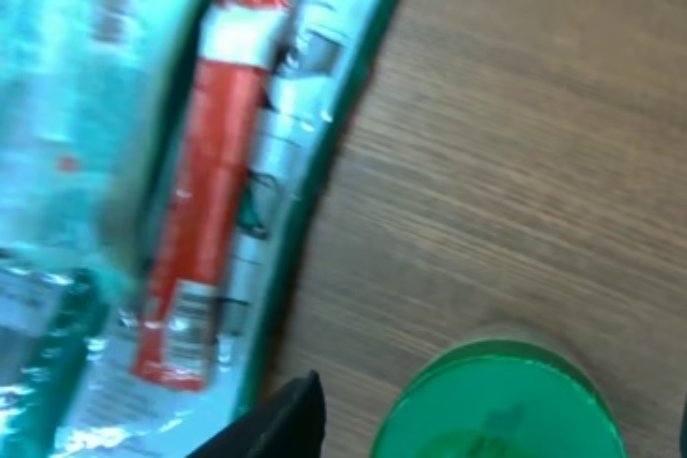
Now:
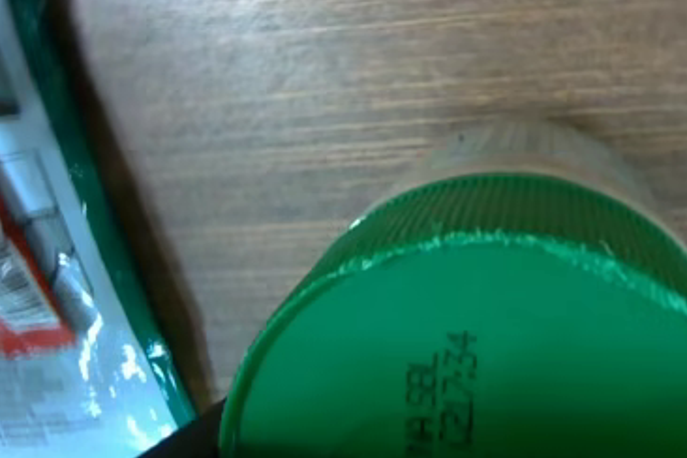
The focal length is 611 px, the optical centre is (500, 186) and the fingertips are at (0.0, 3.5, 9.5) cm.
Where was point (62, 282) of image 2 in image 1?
[217, 348]
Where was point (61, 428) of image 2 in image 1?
[127, 448]
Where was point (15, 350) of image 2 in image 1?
[150, 379]
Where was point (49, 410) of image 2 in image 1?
[133, 429]
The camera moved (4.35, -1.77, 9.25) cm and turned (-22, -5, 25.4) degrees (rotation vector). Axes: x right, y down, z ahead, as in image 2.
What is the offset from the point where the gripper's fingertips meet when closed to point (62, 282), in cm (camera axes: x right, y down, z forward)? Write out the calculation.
Match in image 1: (217, 348)
Lens distortion: small
Without the rotation = (217, 348) rotated by (22, 5, -25.4) degrees = (331, 201)
Shift in x = 331 - 62 = 269 px
Pixels from centre = 331 - 500 = -169 px
Depth = (focal length * move right - pixels from centre * move ahead) / shift = (611 * 4.35 - (-169) * 9.25) / 269 = (2657.85 - (-1563.25)) / 269 = 4221.1 / 269 = 15.7 cm
Right of the camera = (x - centre x) * depth / focal length = (62 - 500) * 15.7 / 611 = -11.3 cm
Down from the camera = (y - centre y) * depth / focal length = (282 - 186) * 15.7 / 611 = 2.5 cm
From the fingertips = (right, down, depth) - fingertips = (-11.3, 2.5, 15.7) - (0.0, 3.5, 9.5) = (-11.3, -1.0, 6.2) cm
Between the fingers? no
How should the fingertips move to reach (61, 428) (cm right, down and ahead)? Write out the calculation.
Match in image 1: (127, 448)
Lens distortion: small
Without the rotation = (127, 448) rotated by (22, 5, -25.4) degrees = (310, 302)
Shift in x = 310 - 61 = 249 px
Pixels from centre = 310 - 500 = -190 px
Depth = (focal length * move right - pixels from centre * move ahead) / shift = (611 * 4.35 - (-190) * 9.25) / 249 = (2657.85 - (-1757.5)) / 249 = 4415.35 / 249 = 17.7 cm
Right of the camera ≈ -12.9 cm
Down from the camera ≈ 7.2 cm
From the fingertips = (right, down, depth) - fingertips = (-12.9, 7.2, 17.7) - (0.0, 3.5, 9.5) = (-12.9, 3.7, 8.2) cm
Between the fingers? no
